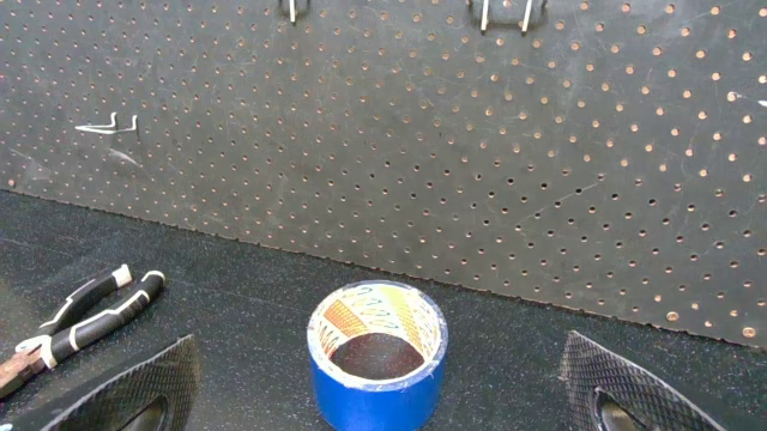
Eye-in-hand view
**What's the sideways correction so the jaws line up with the pliers @ <78, 323>? Tell me briefly.**
Roughly 23 centimeters left.

**up or down, end-effector frame, gripper line to the tape roll @ <378, 352>, how far
Answer in a sentence.**
Move 15 centimeters down.

